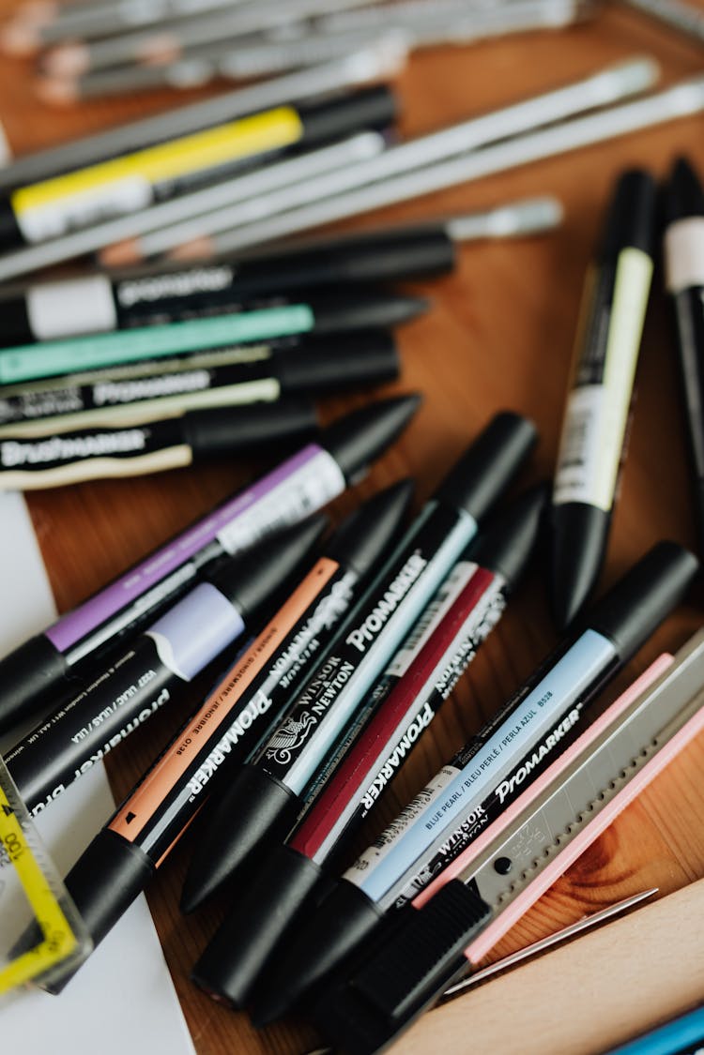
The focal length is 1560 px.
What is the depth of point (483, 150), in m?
0.474
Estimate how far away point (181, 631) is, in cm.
37.3
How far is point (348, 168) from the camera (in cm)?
46.5
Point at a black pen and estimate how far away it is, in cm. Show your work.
Location: (602, 394)
Edge pixels: (560, 627), (636, 169)
Size in pixels = √((636 - 560)² + (627 - 169)²) = 464 px
Real size ≈ 12.3 cm
Depth = focal length × real size / size in pixels = 1560 × 12.3 / 464 = 41.4 cm
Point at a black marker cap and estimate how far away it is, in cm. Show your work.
Location: (256, 926)
Edge pixels: (212, 995), (303, 855)
Size in pixels = √((303 - 212)² + (995 - 855)²) = 167 px
Real size ≈ 3.6 cm
Depth = focal length × real size / size in pixels = 1560 × 3.6 / 167 = 33.6 cm
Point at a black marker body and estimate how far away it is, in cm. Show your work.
Location: (231, 715)
Edge pixels: (83, 914), (408, 481)
Size in pixels = √((408 - 83)² + (914 - 481)²) = 541 px
Real size ≈ 12.7 cm
Depth = focal length × real size / size in pixels = 1560 × 12.7 / 541 = 36.6 cm
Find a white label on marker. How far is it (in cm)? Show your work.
Location: (70, 308)
Edge pixels: (27, 314), (114, 302)
Size in pixels = √((114 - 27)² + (314 - 302)²) = 88 px
Real size ≈ 2.4 cm
Depth = focal length × real size / size in pixels = 1560 × 2.4 / 88 = 42.5 cm
